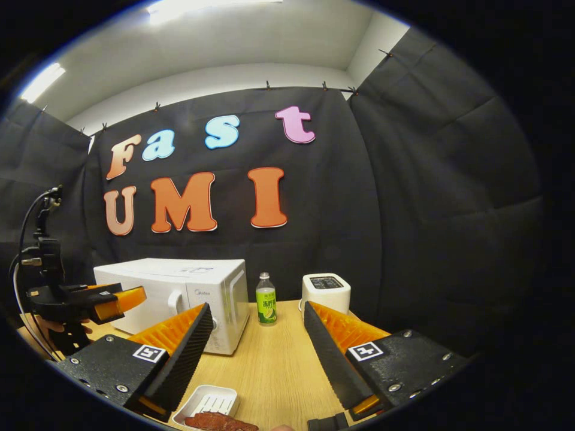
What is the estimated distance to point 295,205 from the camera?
0.818m

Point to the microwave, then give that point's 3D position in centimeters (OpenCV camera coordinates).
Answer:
(183,293), at (-20.9, 18.5, 31.9)

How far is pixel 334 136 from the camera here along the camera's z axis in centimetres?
88.1

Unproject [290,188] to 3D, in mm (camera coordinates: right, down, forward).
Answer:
(16, -132, 825)

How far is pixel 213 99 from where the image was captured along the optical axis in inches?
34.61

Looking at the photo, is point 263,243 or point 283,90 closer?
point 263,243

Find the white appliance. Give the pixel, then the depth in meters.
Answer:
(326, 293), 0.437 meters

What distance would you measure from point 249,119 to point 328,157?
0.459 m

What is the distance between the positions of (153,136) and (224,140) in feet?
1.551

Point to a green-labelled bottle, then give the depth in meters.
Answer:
(265, 299), 0.517 meters

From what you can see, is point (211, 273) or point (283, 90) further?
point (283, 90)

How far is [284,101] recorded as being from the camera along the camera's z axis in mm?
901

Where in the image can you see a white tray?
(207, 402)

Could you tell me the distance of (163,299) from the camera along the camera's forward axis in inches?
12.43

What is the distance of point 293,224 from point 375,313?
2.155 ft

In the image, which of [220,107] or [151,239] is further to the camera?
[220,107]

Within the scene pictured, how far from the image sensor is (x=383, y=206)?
0.815 m

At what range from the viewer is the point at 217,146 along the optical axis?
0.822 m

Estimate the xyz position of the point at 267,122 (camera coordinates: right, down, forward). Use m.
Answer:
(-0.084, -0.539, 0.861)

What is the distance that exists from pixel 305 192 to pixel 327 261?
353 mm

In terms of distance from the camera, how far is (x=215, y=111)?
859 mm
